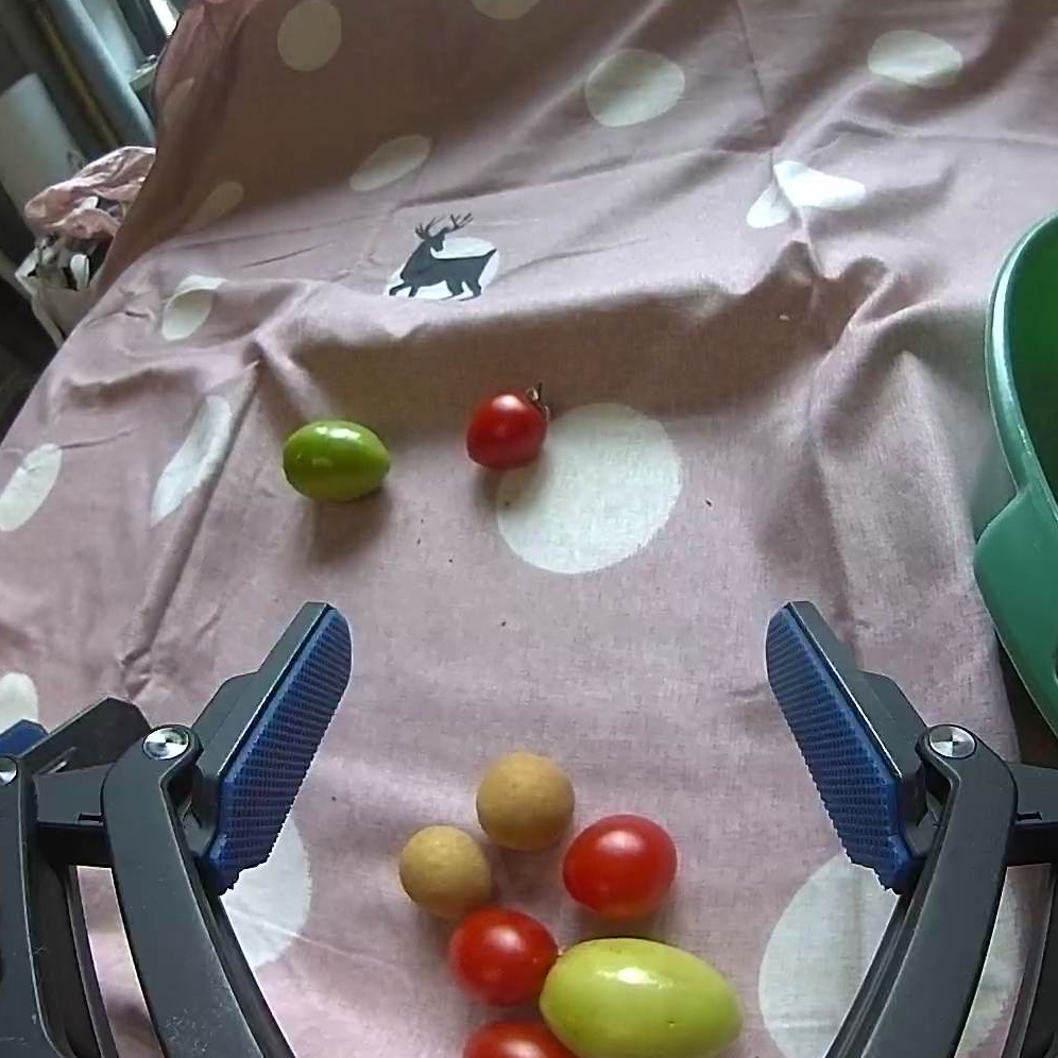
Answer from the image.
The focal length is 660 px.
> Where, left or right, would the green fruit at 333,461 be in a left-right mirrored copy of the picture?
A) right B) left
A) right
> To bring the pink spotted cloth at 693,140 to the middle of the view, should the viewport pan left or right?
A) right B) left
A) right
> Sliding the green fruit at 333,461 straight sideways in the image until it meets the red tomato at 621,865, which direction would it travel: right or left?
A) right B) left
A) right
> In a camera coordinate system whose z axis points into the scene, would the red tomato at 621,865 sit at a higher z than the green fruit at 333,461?
A) yes B) no
B) no
